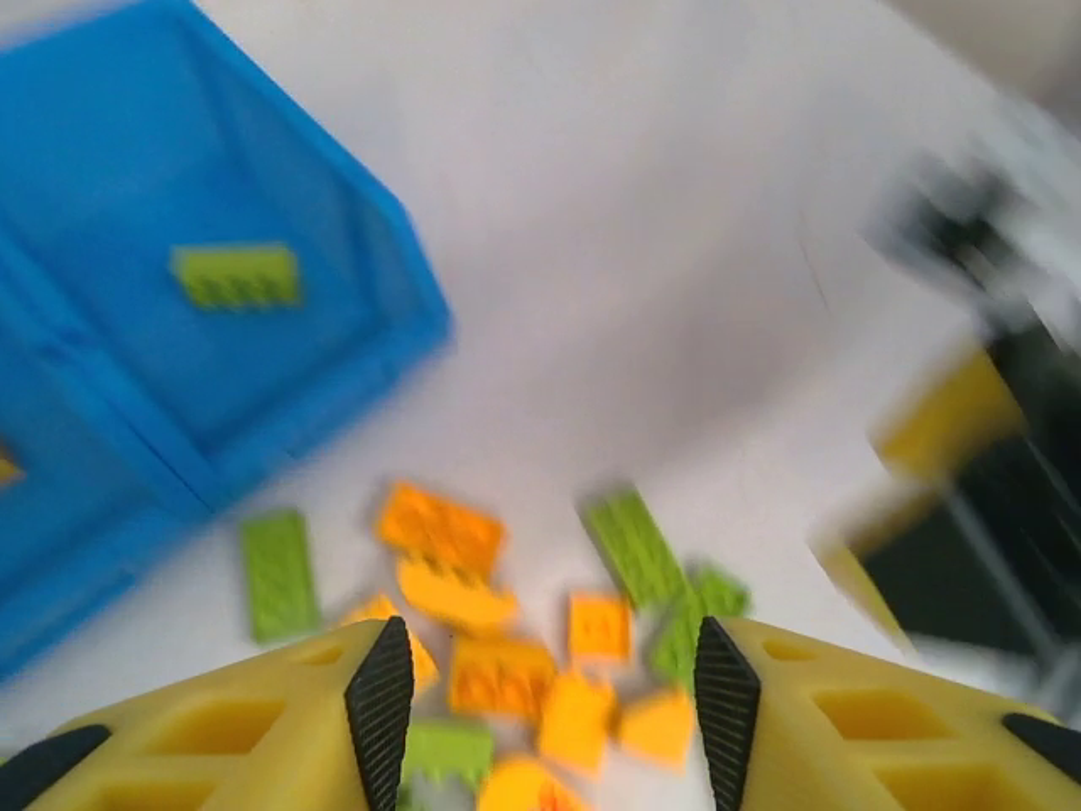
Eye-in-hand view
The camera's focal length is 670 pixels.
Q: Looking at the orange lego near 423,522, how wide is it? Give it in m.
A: 0.030
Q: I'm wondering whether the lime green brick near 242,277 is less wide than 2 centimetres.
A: Nope.
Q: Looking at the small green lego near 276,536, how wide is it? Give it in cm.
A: 3.0
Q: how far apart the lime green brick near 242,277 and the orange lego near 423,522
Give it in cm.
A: 17.7
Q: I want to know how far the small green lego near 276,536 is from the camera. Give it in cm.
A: 34.3
